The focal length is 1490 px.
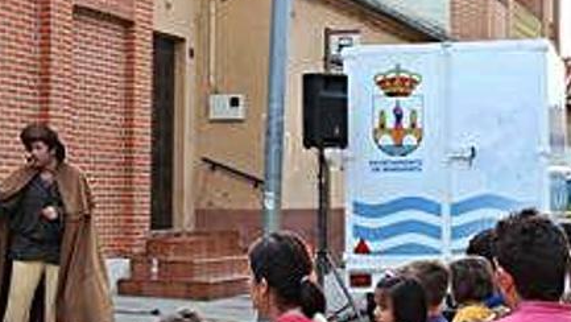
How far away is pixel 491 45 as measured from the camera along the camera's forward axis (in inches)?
574

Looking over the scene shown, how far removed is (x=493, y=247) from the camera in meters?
4.80

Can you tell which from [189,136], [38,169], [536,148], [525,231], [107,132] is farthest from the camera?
[189,136]

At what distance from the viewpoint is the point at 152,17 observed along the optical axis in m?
18.3

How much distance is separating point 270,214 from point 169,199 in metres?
6.07

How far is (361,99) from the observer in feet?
49.6

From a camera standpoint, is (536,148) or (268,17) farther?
(268,17)

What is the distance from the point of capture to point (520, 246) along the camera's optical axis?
15.2 feet

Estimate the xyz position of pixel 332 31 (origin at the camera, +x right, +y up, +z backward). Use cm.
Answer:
(77, 210, -2406)

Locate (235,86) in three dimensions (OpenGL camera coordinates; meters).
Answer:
(-0.74, 1.10, -21.97)

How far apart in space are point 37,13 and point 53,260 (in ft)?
15.1

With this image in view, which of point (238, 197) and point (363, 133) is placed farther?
point (238, 197)

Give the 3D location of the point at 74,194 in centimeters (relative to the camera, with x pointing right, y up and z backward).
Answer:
(-157, -25, -1110)

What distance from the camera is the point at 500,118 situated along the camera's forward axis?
14.6 metres

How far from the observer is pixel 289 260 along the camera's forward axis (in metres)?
5.66

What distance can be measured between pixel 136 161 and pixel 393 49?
13.2ft

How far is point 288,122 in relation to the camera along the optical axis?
2297cm

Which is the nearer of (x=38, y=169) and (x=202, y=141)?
(x=38, y=169)

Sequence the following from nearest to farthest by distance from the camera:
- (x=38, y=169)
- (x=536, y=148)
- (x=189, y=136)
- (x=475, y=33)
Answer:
(x=38, y=169), (x=536, y=148), (x=189, y=136), (x=475, y=33)

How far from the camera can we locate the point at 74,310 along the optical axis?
1112cm

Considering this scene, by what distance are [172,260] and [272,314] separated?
1207 cm

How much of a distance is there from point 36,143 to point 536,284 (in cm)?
698

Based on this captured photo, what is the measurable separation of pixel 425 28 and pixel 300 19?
5.60m
